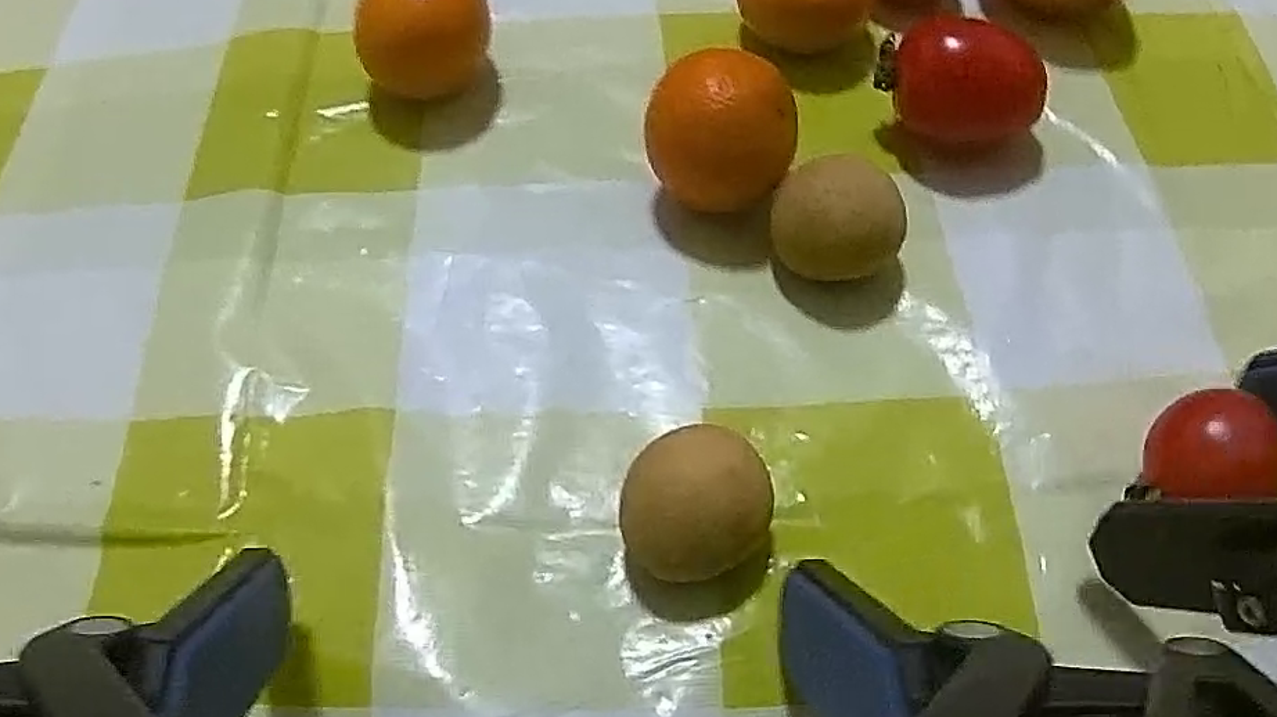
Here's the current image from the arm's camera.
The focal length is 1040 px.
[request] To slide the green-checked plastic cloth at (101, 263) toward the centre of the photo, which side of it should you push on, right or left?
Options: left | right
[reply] left
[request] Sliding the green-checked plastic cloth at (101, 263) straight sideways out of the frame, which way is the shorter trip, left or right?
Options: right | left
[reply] left
